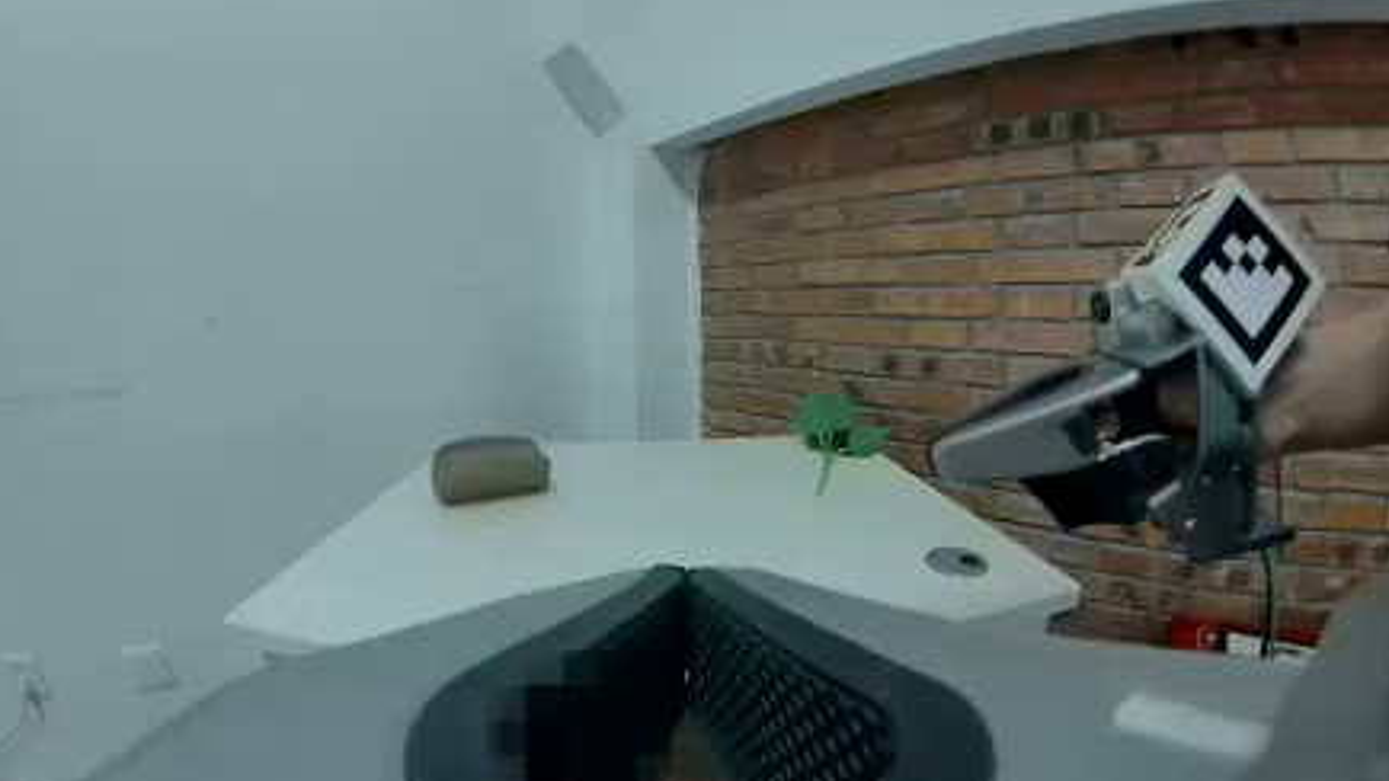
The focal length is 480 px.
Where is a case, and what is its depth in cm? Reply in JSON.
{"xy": [488, 468], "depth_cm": 62.0}
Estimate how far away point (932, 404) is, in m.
0.830
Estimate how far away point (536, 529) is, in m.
0.555
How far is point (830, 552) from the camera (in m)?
0.491
